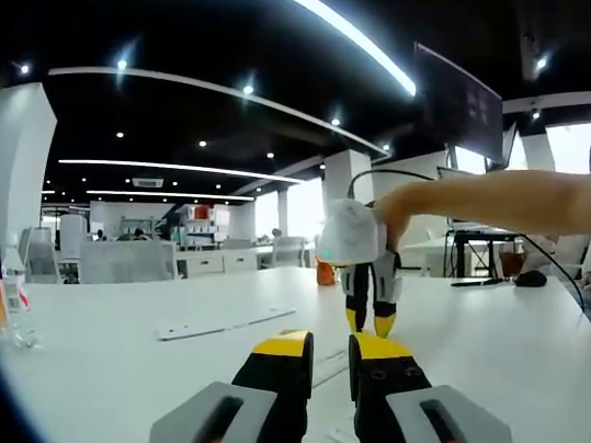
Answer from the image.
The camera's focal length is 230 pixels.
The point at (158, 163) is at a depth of 4459 millimetres.
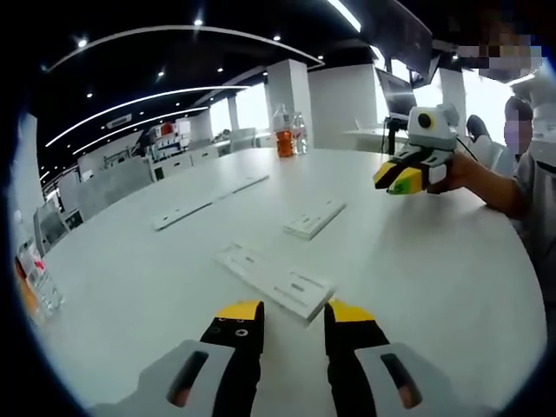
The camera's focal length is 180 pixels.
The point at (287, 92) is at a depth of 3543 millimetres.
